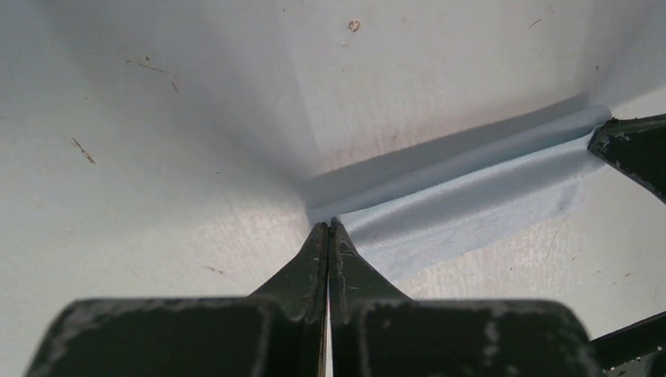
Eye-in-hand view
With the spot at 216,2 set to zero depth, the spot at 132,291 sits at 1.7 in.
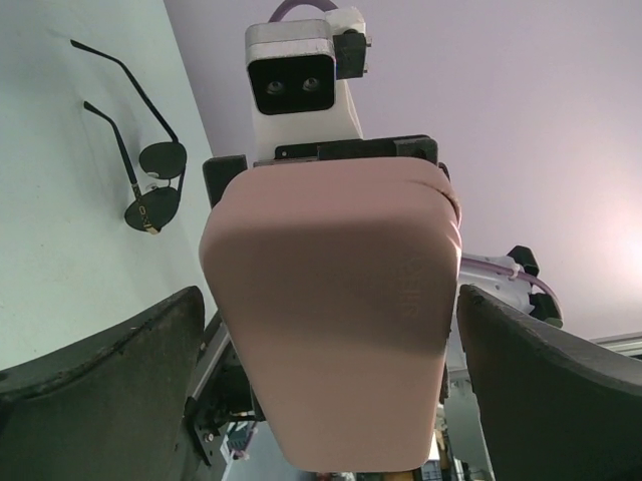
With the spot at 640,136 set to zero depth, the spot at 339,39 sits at -20.1 in.
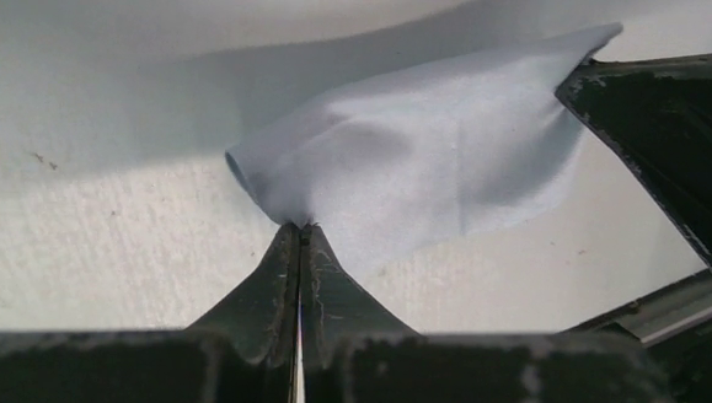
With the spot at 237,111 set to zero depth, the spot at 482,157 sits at 1.2 in.
